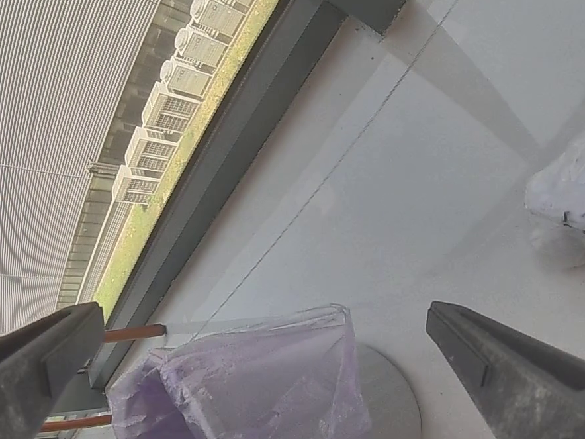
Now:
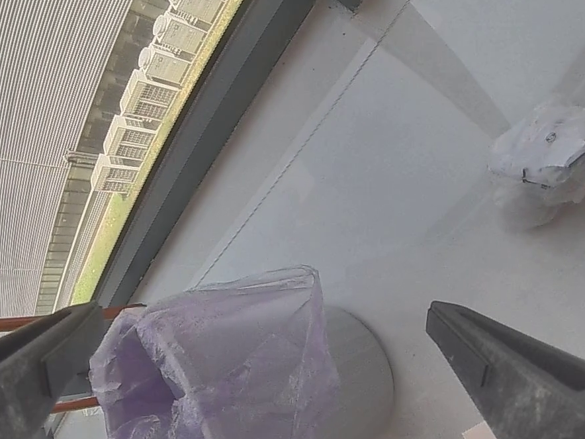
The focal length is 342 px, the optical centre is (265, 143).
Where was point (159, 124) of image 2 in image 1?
[180, 137]
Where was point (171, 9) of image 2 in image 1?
[192, 22]
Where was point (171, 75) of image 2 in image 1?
[193, 88]
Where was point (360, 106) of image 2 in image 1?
[390, 131]
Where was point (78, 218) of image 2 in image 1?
[98, 228]
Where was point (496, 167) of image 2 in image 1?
[534, 207]
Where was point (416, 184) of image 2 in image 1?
[446, 215]
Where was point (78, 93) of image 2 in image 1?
[101, 110]
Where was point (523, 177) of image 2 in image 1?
[564, 220]
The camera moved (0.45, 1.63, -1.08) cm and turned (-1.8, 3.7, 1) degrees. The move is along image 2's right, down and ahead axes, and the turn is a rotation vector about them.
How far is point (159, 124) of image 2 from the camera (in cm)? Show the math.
Same point in image 1: (180, 137)
Lens distortion: small
Without the rotation = (180, 137) rotated by (1.8, -3.7, -1) degrees = (156, 128)
Disparity in y = 128 - 124 = 4 px, too small to triangulate
Depth: about 61.9 cm
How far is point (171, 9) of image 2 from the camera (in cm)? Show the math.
Same point in image 1: (192, 22)
Lens distortion: too large to triangulate
Depth: about 48.4 cm
